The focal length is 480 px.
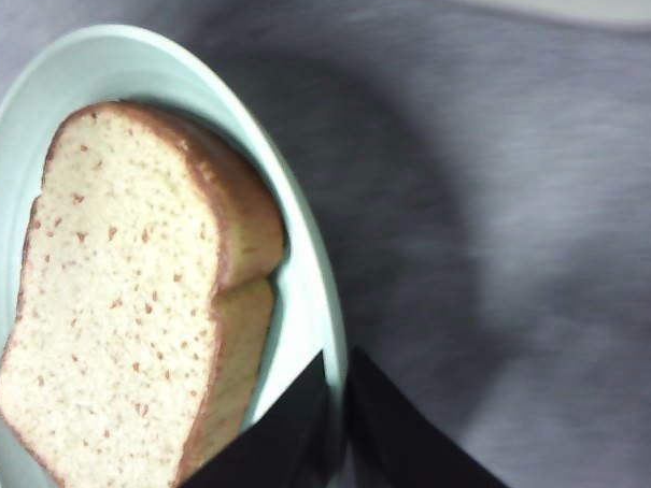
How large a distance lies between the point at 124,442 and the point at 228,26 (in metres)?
0.155

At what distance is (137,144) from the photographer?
0.456 feet

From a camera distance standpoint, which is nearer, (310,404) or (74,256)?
(310,404)

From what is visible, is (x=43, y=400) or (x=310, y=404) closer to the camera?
(x=310, y=404)

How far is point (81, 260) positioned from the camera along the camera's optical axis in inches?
6.09

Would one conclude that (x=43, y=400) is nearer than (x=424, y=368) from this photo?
No

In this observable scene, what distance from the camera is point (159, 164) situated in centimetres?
13.5

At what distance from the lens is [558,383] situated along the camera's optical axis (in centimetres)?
12.4

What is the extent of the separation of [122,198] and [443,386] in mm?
108

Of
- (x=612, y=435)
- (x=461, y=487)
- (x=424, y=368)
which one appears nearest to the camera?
(x=461, y=487)

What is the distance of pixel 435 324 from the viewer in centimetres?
14.1

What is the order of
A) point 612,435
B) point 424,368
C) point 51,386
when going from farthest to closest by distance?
1. point 51,386
2. point 424,368
3. point 612,435

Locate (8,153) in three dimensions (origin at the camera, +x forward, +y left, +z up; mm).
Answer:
(165, 106, 30)

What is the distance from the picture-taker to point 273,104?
0.178 m

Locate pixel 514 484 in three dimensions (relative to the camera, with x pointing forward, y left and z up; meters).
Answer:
(0.127, -0.050, -0.063)

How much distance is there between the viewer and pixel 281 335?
0.443 feet

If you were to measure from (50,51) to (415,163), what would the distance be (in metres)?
0.112

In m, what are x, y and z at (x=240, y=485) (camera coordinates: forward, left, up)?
(0.068, 0.012, -0.034)

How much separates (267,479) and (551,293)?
92mm

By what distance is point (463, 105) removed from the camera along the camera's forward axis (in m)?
0.144

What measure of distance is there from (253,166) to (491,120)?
0.070 metres

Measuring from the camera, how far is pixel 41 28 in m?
0.260

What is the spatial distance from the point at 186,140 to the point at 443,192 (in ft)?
0.245
